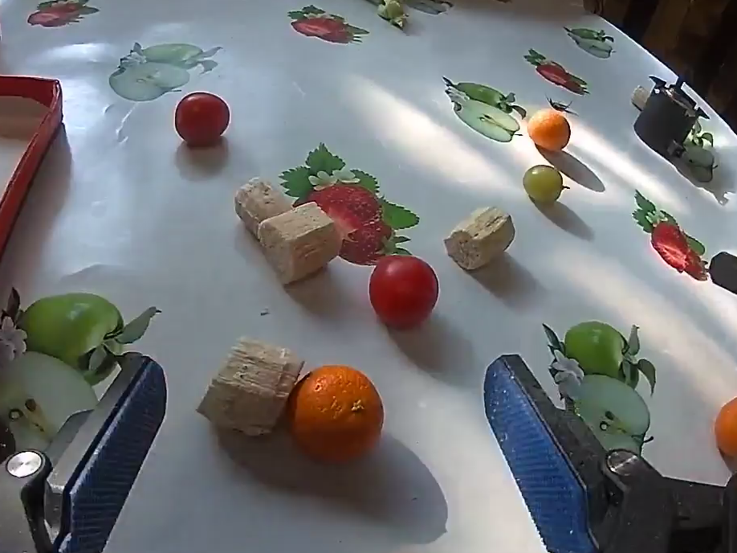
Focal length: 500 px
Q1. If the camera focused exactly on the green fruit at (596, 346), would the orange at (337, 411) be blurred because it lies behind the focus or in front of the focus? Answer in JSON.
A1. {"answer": "in front of the focus"}

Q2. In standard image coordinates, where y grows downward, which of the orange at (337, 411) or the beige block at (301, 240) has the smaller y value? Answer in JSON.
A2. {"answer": "the beige block"}

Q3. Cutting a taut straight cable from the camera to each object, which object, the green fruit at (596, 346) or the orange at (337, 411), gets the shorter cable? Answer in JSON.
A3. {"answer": "the orange"}

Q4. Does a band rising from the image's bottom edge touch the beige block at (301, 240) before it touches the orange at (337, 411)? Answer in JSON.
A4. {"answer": "no"}

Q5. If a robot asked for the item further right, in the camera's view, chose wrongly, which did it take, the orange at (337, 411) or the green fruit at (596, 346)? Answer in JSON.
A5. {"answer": "the orange"}

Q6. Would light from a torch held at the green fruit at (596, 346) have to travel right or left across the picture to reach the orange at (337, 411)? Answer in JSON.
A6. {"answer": "left"}

